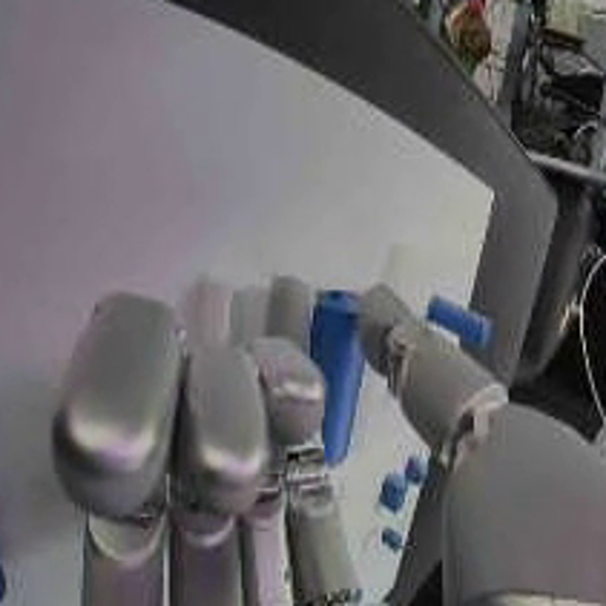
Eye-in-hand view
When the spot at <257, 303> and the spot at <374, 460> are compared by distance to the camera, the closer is the spot at <257, 303>.
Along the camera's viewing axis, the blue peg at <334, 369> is 150 mm out.
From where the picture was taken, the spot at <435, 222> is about 244 mm away.
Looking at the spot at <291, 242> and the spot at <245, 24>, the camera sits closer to the spot at <245, 24>.
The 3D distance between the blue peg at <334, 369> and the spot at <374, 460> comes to 141 mm.
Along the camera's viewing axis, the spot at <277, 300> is 160 mm out.
